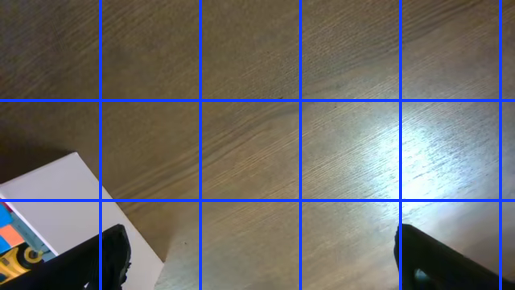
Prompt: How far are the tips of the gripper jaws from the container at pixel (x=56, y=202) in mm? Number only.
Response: 253

